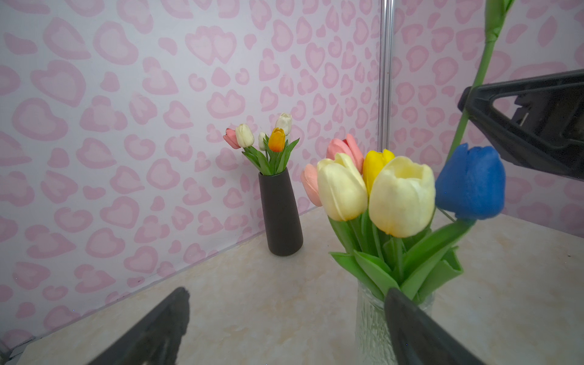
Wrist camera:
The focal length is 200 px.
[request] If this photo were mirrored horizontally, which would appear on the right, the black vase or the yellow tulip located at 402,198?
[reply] The black vase.
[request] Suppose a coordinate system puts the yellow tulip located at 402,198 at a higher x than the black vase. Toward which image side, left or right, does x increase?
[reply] Right.
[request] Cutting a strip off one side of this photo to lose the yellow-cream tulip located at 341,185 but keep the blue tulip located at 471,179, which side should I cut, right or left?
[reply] Left.
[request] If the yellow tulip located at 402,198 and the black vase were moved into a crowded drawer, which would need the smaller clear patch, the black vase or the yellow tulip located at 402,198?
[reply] The yellow tulip.
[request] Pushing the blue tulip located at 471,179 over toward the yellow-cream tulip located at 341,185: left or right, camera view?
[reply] Left.
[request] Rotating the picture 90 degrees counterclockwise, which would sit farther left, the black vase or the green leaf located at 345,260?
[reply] The black vase.
